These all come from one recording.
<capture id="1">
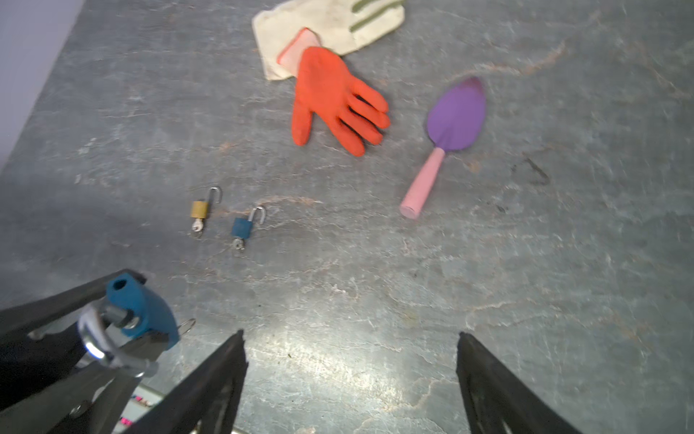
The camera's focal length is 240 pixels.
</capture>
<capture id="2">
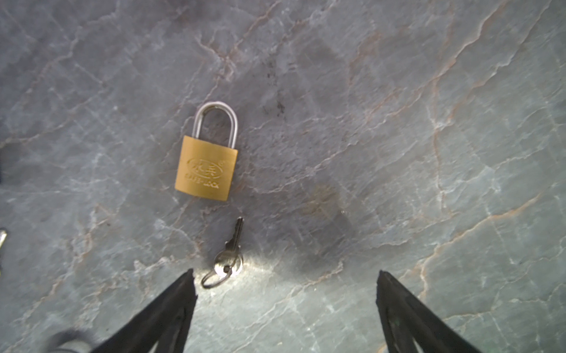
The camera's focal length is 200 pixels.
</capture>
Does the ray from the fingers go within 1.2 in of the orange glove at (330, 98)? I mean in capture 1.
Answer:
No.
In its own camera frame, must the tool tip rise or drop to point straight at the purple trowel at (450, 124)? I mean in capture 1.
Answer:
Up.
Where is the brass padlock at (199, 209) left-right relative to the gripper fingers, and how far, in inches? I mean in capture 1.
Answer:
Left 8.9 in.
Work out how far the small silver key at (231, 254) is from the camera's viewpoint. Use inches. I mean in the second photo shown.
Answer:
4.3 in.
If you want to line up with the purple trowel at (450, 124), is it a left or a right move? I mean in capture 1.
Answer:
Right.
